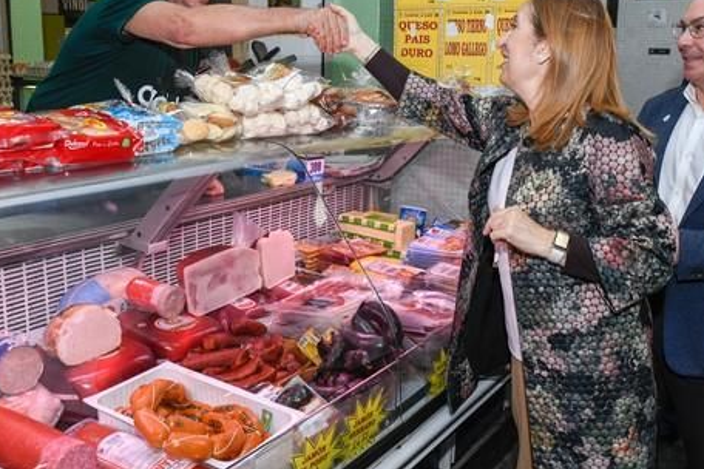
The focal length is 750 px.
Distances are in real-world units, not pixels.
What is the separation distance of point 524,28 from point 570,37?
137 millimetres

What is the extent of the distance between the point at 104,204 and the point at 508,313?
46.1 inches

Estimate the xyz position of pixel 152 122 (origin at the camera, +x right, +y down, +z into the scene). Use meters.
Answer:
(-0.49, -0.28, 1.85)

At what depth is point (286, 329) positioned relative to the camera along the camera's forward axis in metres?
2.37

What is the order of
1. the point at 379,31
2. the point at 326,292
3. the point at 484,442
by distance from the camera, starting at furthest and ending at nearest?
1. the point at 379,31
2. the point at 484,442
3. the point at 326,292

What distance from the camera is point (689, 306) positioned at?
7.82 ft

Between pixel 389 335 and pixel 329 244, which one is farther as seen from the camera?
pixel 329 244

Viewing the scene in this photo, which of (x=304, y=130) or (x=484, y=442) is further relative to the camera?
(x=484, y=442)

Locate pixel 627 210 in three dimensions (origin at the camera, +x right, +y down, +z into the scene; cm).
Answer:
(67, -6, 180)

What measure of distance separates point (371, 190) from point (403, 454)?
150 cm

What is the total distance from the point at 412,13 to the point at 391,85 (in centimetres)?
158

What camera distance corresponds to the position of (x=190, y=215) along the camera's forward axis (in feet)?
7.68

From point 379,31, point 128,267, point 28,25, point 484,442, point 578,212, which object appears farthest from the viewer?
point 28,25

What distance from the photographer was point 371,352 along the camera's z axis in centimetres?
222

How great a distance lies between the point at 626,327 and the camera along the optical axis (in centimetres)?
195

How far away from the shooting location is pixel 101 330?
77.2 inches

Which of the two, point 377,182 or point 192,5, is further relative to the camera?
point 377,182

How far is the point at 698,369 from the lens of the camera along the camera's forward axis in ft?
7.79

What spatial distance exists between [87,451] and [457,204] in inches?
90.2

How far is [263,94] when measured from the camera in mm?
2159

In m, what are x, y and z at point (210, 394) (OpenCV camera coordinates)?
(-0.37, 0.42, 1.98)

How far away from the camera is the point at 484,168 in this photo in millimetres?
2084

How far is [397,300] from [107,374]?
3.66ft
